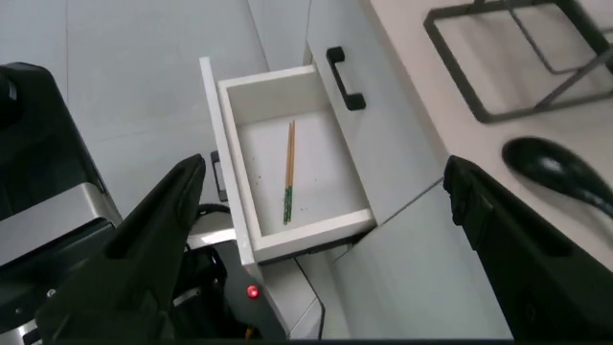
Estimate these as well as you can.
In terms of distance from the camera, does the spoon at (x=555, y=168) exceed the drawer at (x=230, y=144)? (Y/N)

N.

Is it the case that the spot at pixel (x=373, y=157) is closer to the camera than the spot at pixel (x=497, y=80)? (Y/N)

N.

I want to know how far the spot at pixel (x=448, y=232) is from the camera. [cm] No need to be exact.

29 centimetres.

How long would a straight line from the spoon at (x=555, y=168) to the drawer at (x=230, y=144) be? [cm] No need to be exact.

44 centimetres.

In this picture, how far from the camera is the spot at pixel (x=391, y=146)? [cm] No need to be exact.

36 centimetres.

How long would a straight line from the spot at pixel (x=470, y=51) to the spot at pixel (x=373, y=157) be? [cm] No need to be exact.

18 centimetres.

